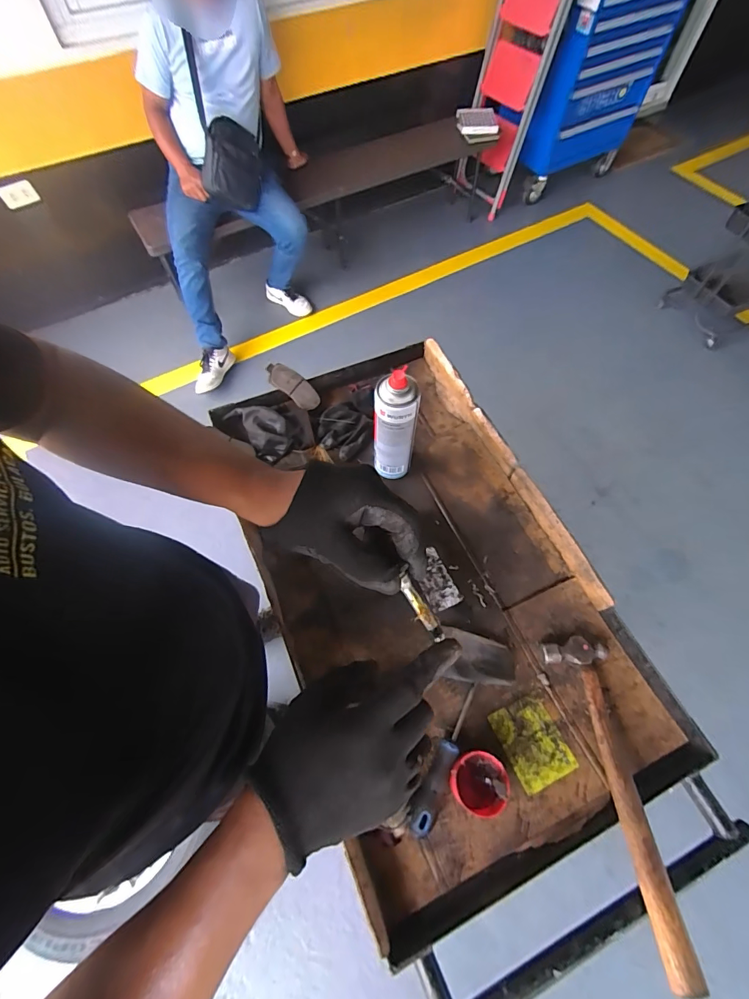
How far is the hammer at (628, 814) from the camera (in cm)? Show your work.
Edges: (569, 639), (706, 997)
Actual span across the line of sight: about 46.8 cm
Span in pixels = sqrt((706 - 569)^2 + (997 - 639)^2) = 383 px
Focal length: about 410 px
Depth = focal length * actual span / span in pixels = 410 * 46.8 / 383 = 50.1 cm
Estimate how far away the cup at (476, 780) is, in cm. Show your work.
Edges: (479, 750), (479, 818)
Actual span across the line of sight: about 8.5 cm
Span in pixels = 818 - 750 = 68 px
Depth = focal length * actual span / span in pixels = 410 * 8.5 / 68 = 51.2 cm
